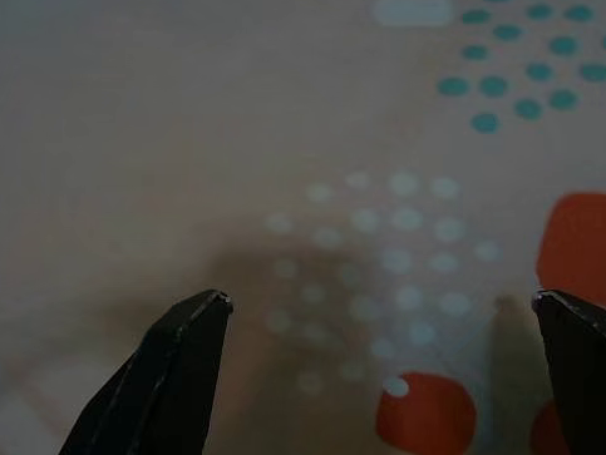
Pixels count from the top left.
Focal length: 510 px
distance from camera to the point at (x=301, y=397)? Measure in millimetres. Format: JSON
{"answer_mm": 120}
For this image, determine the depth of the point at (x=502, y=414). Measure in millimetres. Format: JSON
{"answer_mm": 109}
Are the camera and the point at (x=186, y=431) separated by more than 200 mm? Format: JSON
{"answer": false}
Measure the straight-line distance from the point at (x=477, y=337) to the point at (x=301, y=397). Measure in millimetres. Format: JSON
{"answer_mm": 44}
